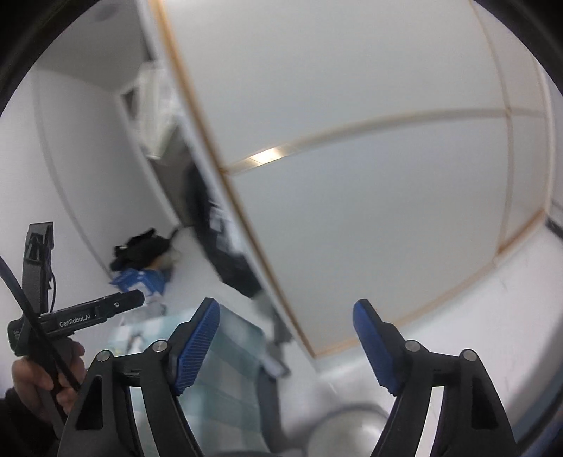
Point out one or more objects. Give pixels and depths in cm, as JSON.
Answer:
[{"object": "white cupboard door", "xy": [352, 175], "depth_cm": 33.9}]

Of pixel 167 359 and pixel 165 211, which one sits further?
pixel 165 211

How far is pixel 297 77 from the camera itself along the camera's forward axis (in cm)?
25.0

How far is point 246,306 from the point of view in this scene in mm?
1084

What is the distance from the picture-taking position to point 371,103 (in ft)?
0.918

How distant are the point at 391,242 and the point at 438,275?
10.10 inches

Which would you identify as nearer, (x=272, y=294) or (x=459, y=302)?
(x=272, y=294)

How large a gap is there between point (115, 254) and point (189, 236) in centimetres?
99.0

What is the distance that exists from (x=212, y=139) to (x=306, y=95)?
0.505 ft

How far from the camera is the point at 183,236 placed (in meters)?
2.351

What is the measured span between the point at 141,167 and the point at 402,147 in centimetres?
275.7

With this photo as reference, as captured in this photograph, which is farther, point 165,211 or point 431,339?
point 165,211

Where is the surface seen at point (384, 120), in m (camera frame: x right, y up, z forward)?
(0.166, 0.208, 0.295)

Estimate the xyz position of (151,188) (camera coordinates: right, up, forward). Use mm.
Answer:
(-1667, 678, 2241)

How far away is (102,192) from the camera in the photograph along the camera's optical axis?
134.6cm

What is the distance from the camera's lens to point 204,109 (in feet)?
0.837

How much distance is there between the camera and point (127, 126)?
182.3 cm

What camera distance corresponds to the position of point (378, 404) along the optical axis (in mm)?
493
